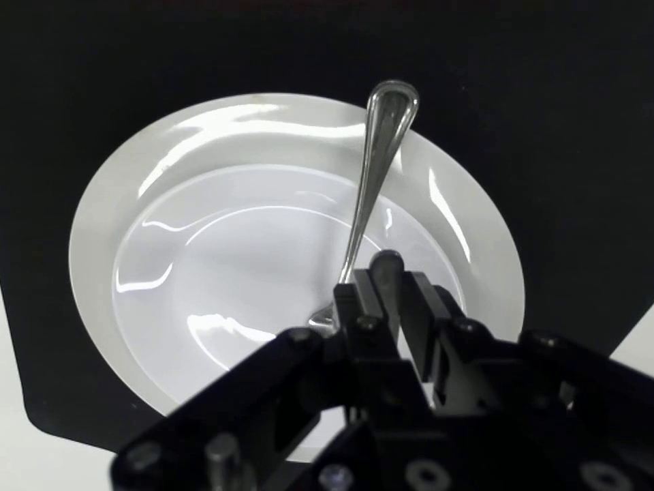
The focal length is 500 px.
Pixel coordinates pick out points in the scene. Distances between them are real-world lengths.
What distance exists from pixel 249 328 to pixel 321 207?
3.64 inches

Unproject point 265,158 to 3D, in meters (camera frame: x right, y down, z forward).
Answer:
(-0.029, -0.040, 0.229)

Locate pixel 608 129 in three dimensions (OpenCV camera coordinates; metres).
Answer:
(0.123, -0.051, 0.224)

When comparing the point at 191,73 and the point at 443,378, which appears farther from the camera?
the point at 191,73

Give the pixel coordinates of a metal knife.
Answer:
(387,264)

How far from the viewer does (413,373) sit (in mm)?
104

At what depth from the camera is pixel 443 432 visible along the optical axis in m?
0.088

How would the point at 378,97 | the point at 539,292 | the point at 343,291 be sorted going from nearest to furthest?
the point at 343,291 < the point at 378,97 < the point at 539,292

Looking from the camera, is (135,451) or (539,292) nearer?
(135,451)

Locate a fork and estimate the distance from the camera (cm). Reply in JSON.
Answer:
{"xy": [376, 164], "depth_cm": 20.7}

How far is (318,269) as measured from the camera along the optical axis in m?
0.265

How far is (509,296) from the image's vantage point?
247mm

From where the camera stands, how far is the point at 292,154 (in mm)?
227

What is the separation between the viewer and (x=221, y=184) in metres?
0.238

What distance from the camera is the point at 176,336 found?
0.293 meters

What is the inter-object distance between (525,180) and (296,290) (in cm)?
12.9

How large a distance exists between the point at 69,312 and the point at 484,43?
0.290 meters

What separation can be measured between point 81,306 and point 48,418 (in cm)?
16.7

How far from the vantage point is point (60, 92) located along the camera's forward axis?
0.787ft
